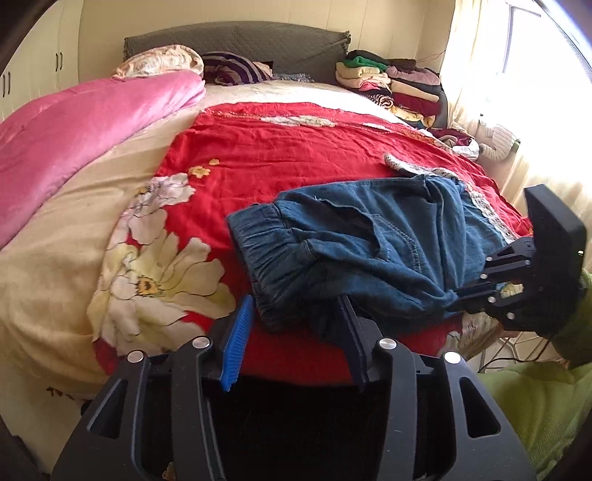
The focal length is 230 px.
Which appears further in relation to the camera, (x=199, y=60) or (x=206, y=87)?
(x=206, y=87)

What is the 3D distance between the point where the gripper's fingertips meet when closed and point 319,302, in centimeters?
2.9

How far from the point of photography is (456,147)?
1255mm

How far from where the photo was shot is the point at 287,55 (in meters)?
1.509

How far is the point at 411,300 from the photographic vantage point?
155mm

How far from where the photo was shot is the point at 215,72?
1162mm

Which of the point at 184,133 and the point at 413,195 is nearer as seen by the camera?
the point at 413,195

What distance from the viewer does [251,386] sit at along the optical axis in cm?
13.5

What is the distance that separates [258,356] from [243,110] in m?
0.617

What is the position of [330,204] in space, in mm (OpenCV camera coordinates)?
(33, -36, 206)

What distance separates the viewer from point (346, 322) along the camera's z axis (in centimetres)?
9.5

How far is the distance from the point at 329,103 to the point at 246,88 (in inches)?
21.68

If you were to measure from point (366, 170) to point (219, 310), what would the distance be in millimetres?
325

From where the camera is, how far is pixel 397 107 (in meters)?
1.488

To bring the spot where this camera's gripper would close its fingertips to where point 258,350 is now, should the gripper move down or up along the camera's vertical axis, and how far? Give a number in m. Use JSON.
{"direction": "down", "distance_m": 0.038}

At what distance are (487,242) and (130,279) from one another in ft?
1.553

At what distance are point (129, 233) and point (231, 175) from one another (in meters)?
0.155

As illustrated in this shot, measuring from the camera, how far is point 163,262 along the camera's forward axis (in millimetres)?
185

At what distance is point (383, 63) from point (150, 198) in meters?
2.105

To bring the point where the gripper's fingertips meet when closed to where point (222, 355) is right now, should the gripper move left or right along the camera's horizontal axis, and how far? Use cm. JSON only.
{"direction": "left", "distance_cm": 2.5}

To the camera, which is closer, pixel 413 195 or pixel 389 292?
pixel 389 292

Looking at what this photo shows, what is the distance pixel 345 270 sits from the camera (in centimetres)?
15.5

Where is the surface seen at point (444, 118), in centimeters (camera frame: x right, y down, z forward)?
(135.1, -113.2, 148.2)

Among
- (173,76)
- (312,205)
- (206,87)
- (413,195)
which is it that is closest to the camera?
(312,205)

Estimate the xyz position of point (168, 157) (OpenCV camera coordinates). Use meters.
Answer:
(-0.202, -0.140, 0.306)

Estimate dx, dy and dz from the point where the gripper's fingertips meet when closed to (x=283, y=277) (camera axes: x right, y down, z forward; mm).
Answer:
(-7, -12, 28)

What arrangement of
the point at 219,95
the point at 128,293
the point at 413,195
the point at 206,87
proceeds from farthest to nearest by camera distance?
1. the point at 206,87
2. the point at 219,95
3. the point at 413,195
4. the point at 128,293
